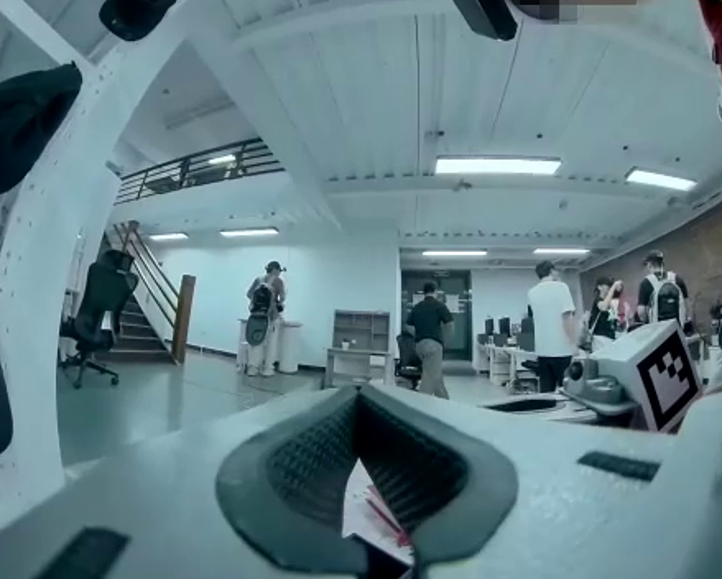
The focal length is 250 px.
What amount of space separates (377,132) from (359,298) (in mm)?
2510

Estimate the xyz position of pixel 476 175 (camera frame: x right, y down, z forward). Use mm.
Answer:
(1460, -1411, 2771)

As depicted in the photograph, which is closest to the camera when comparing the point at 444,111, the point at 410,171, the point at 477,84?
the point at 477,84

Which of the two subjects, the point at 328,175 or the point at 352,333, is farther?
the point at 352,333

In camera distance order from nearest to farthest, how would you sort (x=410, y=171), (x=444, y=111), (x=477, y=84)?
(x=477, y=84) → (x=444, y=111) → (x=410, y=171)

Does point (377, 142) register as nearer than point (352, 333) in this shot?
Yes

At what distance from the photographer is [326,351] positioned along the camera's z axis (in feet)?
12.848

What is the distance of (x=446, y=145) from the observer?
2369 millimetres

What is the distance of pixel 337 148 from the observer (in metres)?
2.526

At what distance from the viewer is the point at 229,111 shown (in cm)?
320.4

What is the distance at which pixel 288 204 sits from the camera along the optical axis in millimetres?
3843

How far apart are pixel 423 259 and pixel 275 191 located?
3.098m

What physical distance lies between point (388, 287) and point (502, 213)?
2.265 m

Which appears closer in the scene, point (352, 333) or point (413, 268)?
point (352, 333)

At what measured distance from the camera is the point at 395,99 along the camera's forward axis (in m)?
1.833

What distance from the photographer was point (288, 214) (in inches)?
164.93

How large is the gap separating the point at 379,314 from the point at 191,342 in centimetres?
373.0

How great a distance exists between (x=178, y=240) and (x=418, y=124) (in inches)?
209.20

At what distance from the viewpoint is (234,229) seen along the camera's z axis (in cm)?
426.4

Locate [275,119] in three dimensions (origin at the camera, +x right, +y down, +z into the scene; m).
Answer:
(-0.785, -1.566, 1.905)

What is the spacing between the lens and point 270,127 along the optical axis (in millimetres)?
1914

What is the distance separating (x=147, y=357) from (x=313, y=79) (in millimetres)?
3822

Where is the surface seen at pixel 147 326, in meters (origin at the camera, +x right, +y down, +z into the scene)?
(-3.249, 0.635, 3.071)
